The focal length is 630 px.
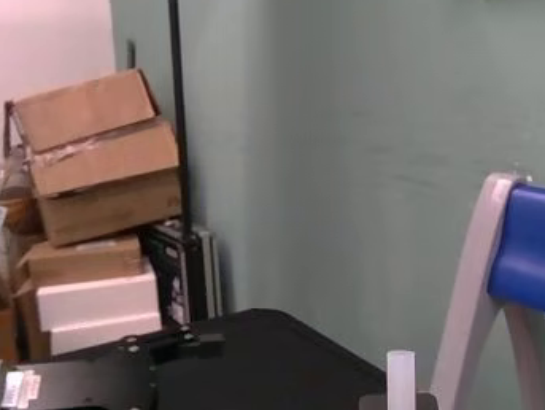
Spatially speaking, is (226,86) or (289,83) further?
(226,86)

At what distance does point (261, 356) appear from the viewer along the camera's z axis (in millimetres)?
771

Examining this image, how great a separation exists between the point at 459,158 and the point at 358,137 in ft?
0.867

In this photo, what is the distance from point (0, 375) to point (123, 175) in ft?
4.575

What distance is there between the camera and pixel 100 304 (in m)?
1.746

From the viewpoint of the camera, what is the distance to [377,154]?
1.102m

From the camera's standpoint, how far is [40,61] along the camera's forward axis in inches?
96.55

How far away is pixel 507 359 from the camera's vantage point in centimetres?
89.1

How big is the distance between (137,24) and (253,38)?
91.5cm

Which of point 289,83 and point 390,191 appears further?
point 289,83

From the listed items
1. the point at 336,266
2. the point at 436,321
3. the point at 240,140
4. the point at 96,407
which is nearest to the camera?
the point at 96,407

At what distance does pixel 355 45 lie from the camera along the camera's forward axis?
3.650 feet

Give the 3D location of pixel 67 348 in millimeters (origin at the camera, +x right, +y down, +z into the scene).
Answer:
(-531, 377, 1737)

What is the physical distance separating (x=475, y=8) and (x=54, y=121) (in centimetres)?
127.7

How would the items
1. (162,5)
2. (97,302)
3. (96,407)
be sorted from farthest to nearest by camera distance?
(162,5) → (97,302) → (96,407)

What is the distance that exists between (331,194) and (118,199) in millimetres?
806

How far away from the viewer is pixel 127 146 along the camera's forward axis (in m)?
1.807

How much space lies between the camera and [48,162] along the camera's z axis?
5.731 ft

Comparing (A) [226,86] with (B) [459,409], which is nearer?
(B) [459,409]

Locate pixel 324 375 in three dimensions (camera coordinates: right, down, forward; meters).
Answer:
(0.061, 0.194, 0.713)

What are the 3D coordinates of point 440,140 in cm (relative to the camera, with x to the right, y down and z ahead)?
(26.2, -10.0, 94.8)

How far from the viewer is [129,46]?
2.344 meters

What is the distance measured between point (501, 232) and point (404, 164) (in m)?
0.681
